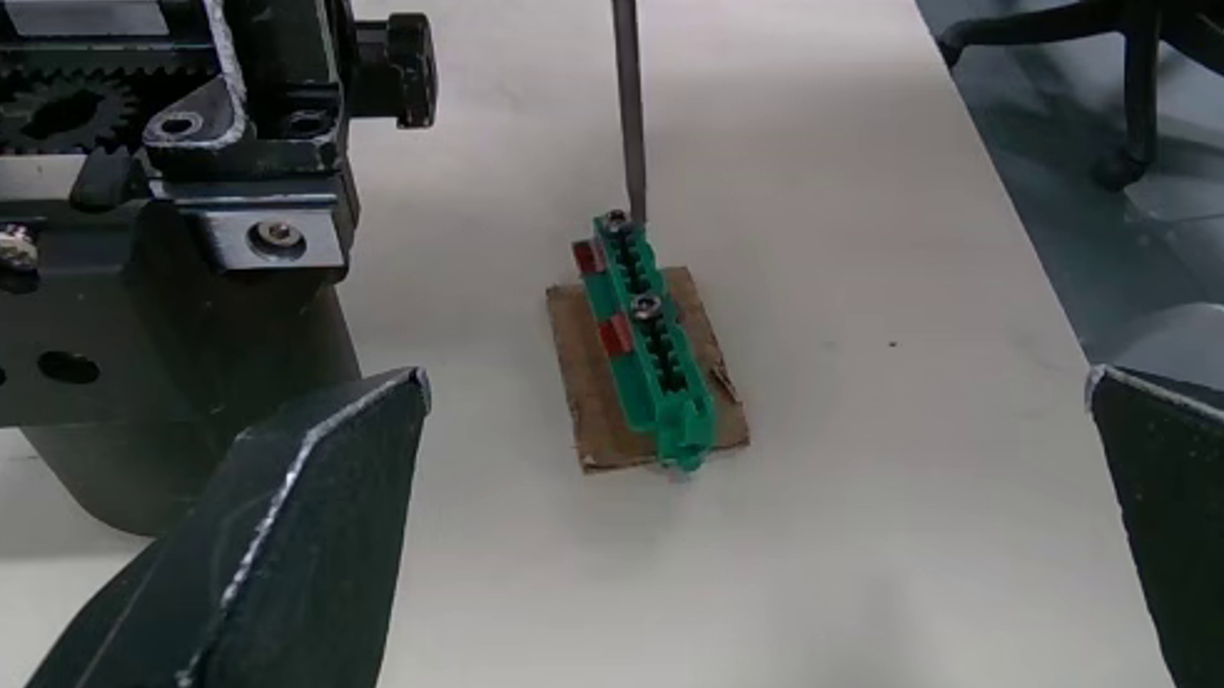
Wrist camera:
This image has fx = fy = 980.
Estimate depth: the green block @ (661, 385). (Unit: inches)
6in.
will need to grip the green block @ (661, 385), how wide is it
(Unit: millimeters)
13mm.
